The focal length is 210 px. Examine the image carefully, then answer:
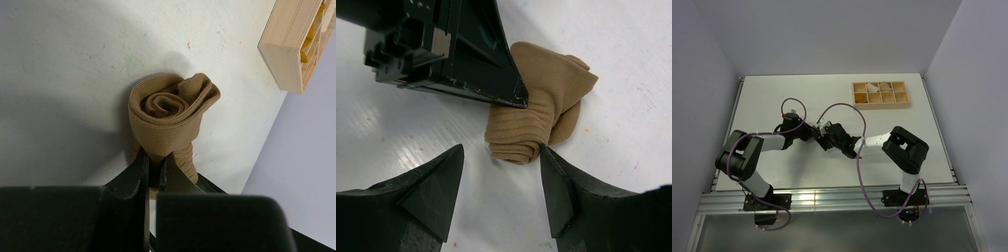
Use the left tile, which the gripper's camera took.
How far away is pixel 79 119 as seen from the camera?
0.121 metres

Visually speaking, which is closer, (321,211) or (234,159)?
(234,159)

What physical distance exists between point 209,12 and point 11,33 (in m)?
0.151

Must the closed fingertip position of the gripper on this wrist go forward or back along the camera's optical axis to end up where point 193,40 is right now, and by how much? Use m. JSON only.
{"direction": "forward", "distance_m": 0.026}

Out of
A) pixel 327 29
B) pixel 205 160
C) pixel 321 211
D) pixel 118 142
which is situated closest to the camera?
pixel 118 142

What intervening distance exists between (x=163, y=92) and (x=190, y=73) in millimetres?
58

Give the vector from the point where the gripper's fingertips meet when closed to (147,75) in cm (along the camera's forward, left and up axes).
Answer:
(0.0, 0.8, 5.6)

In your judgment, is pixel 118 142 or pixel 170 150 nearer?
pixel 170 150

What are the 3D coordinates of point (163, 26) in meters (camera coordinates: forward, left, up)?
(0.142, 0.003, 0.070)

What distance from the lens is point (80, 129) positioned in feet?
0.407

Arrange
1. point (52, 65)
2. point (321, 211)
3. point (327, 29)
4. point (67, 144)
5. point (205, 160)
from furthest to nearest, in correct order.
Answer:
1. point (321, 211)
2. point (327, 29)
3. point (205, 160)
4. point (67, 144)
5. point (52, 65)

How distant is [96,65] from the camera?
11.5cm

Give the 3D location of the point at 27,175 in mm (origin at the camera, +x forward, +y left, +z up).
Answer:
(109, 75, -26)

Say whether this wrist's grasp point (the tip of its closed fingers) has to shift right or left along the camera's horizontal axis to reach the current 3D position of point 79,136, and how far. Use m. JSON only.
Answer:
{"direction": "left", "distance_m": 0.047}

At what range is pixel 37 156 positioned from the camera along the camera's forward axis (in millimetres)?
109

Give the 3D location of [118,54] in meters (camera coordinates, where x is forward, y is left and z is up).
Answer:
(0.123, 0.029, 0.044)

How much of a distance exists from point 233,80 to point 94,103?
206 millimetres

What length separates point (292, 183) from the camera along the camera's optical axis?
66.6 cm

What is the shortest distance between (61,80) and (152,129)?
0.054 meters

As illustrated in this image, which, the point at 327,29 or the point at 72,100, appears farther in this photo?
the point at 327,29

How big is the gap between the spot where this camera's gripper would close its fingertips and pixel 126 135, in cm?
2.9

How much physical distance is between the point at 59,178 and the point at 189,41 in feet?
0.462

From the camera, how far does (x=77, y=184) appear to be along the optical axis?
138 millimetres

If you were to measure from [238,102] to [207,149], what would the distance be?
9.5cm

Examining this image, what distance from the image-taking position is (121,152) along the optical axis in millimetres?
161

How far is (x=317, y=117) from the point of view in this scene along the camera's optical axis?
63.8 cm

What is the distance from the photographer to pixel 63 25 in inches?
3.72
